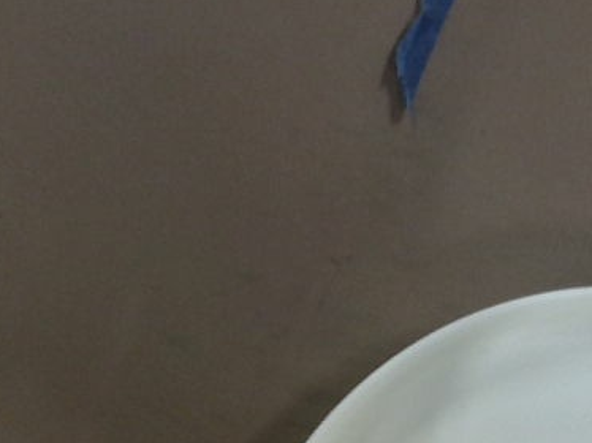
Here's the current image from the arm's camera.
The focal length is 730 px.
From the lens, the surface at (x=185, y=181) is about 19.4 cm away.
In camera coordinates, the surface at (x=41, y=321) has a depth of 18.8 cm.
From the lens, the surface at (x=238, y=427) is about 18.6 cm away.
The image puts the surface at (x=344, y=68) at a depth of 19.9 cm.
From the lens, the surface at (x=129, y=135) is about 19.5 cm away.
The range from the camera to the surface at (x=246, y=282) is 19.1 cm.
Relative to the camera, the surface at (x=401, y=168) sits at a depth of 19.6 cm.
